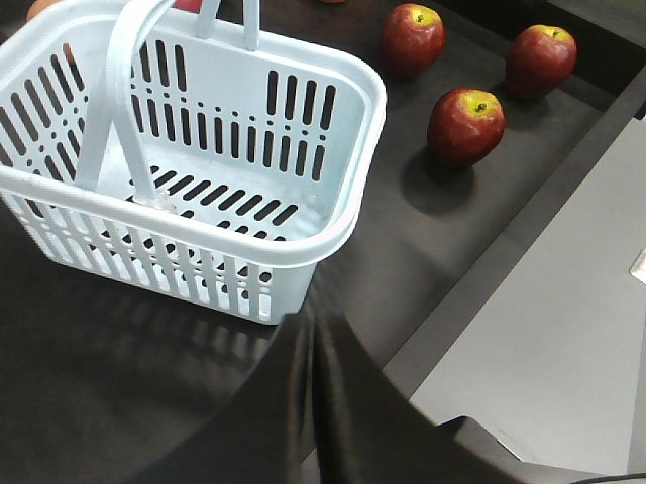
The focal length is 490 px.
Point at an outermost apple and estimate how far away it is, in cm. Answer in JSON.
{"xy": [542, 59], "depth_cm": 57.6}
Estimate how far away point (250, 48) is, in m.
0.388
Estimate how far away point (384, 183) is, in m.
0.521
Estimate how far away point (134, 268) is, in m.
0.373
